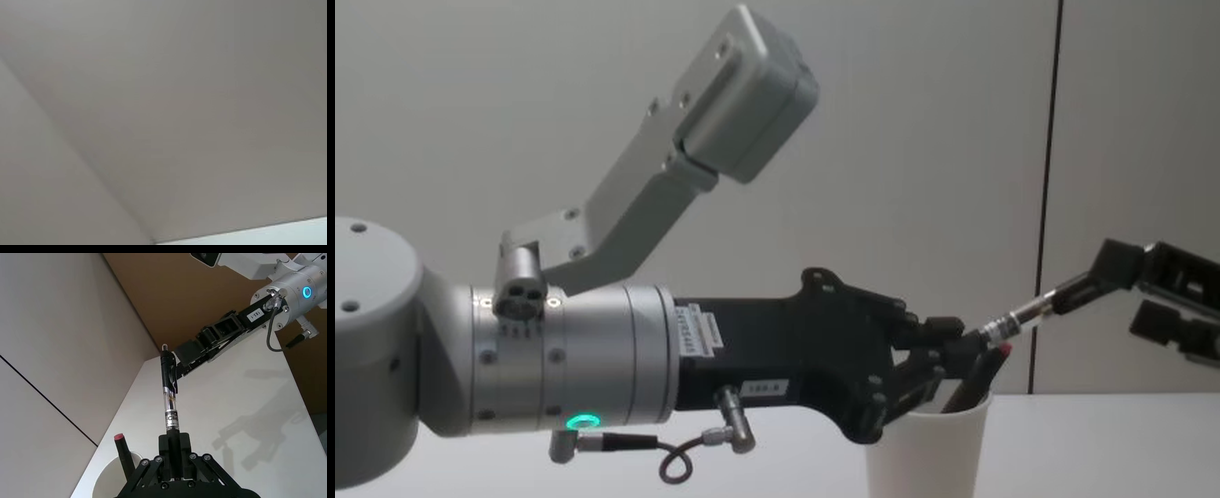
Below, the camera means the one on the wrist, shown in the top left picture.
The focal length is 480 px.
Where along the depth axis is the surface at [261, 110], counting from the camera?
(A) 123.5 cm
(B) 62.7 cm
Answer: B
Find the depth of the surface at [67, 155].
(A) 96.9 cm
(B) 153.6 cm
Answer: A
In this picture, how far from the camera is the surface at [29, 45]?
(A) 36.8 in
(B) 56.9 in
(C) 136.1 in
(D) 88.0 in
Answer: A
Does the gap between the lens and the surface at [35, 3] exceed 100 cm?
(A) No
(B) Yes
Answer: A
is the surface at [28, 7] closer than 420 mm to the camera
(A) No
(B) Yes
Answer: A
